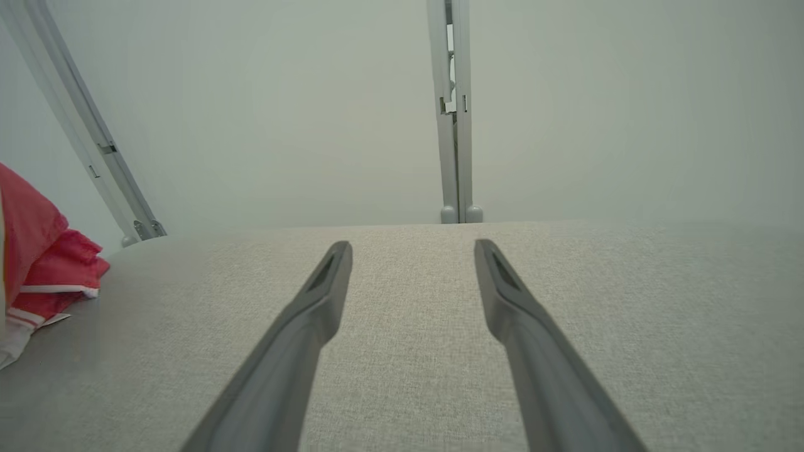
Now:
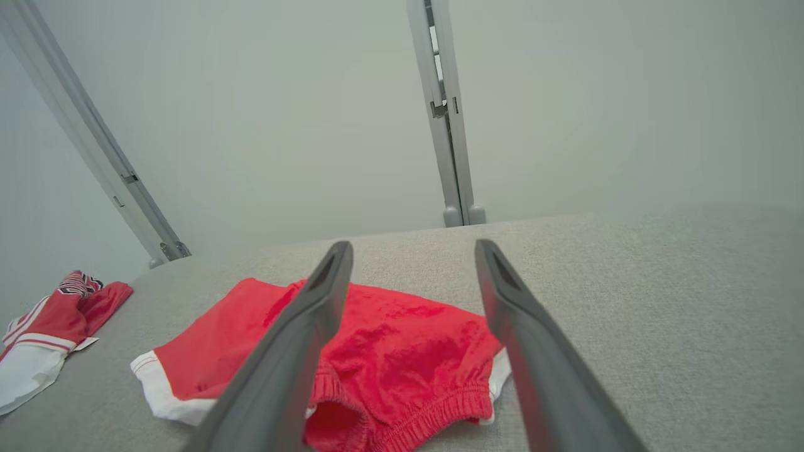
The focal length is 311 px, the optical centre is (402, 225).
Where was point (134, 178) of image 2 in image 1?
[113, 149]
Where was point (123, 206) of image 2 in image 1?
[98, 177]
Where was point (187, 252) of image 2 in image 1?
[162, 232]
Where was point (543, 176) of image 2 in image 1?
[543, 182]
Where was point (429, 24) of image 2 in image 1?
[447, 22]
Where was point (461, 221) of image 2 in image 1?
[457, 220]
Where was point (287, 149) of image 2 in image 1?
[285, 132]
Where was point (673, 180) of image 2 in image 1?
[666, 196]
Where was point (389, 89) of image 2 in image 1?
[398, 80]
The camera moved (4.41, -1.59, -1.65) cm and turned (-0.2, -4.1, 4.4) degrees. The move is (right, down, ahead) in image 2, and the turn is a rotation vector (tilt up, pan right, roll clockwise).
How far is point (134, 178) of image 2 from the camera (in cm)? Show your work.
Same point in image 1: (113, 149)
Lens distortion: too large to triangulate
Depth by eye ≈ 97.5 cm
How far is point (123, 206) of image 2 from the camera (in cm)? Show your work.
Same point in image 1: (98, 177)
Lens distortion: too large to triangulate
Depth by eye ≈ 89.4 cm
